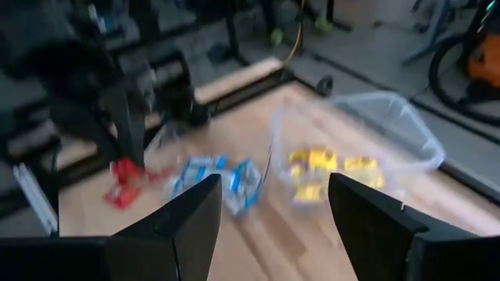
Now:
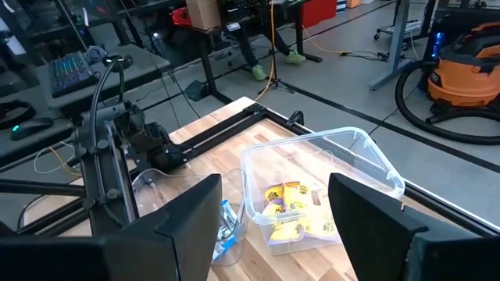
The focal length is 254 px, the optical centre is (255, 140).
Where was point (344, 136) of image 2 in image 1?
[379, 104]
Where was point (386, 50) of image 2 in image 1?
[425, 21]
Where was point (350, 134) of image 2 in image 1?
[385, 102]
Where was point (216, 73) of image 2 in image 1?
[240, 37]
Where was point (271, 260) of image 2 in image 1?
[291, 220]
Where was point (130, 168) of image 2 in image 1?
[153, 124]
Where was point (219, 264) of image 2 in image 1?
[240, 219]
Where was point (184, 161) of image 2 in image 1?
[208, 119]
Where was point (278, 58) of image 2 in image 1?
[306, 25]
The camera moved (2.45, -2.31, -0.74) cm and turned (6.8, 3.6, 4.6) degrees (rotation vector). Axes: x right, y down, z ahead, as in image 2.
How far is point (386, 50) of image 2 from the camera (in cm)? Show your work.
In image 1: (425, 21)
Lens distortion: small
Corrected for the turn = (425, 21) rotated by (-6.8, -3.6, -4.6) degrees = (388, 48)
Shift in x = 388 - 386 = 2 px, too small to triangulate
Depth by eye ~ 315.8 cm
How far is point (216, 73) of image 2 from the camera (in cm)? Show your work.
In image 1: (240, 37)
Lens distortion: small
Corrected for the turn = (240, 37) rotated by (-6.8, -3.6, -4.6) degrees = (218, 72)
Shift in x = 218 - 216 = 2 px, too small to triangulate
Depth by eye ~ 332.9 cm
